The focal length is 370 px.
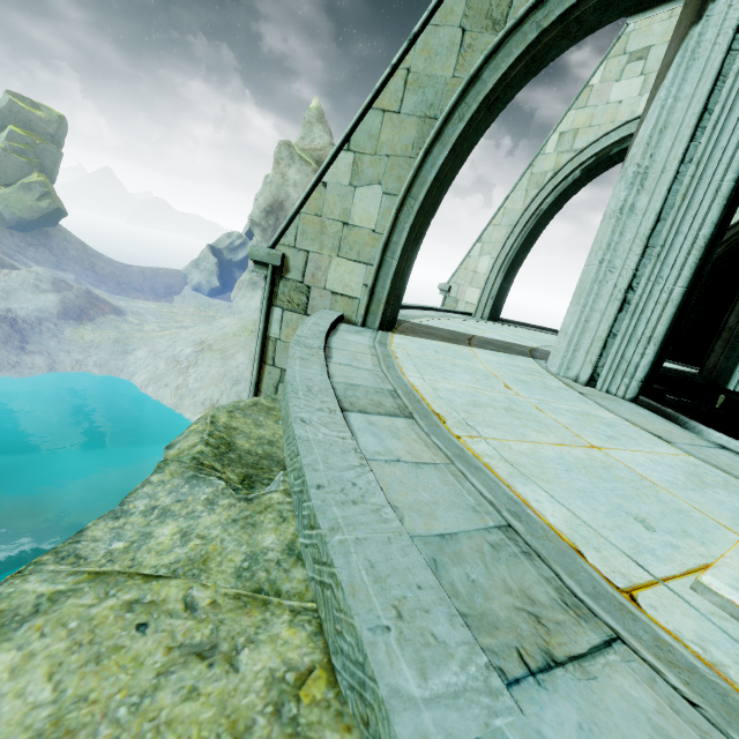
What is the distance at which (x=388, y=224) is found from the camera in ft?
14.1

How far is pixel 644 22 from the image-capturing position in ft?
23.0

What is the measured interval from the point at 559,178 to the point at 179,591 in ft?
32.5

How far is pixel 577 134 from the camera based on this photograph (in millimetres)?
7973

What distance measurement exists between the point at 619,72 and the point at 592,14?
5237 mm

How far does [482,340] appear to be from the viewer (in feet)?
19.9

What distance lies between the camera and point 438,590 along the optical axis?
91 cm

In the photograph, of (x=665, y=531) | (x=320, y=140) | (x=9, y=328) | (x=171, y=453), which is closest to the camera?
(x=665, y=531)

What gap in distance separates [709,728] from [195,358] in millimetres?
38480

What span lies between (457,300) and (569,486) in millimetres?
9335

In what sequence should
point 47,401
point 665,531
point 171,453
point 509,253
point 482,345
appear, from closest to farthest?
point 665,531, point 171,453, point 482,345, point 509,253, point 47,401

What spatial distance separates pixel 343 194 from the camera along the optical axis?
14.5 feet

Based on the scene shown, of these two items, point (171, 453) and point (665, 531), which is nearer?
point (665, 531)

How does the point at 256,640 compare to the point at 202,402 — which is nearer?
the point at 256,640

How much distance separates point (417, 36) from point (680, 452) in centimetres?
464

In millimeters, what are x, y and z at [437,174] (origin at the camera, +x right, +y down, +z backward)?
(761, -2191, -4160)

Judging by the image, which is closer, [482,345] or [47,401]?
[482,345]

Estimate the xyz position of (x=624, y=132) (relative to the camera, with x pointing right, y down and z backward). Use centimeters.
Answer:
(496, -462, -720)

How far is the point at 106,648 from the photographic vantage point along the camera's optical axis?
0.84 metres

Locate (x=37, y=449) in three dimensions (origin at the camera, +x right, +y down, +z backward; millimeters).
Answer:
(-24103, 5827, -26828)

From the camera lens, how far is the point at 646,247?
388 cm

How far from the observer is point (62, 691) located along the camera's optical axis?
76 cm

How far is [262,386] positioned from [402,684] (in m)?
4.86
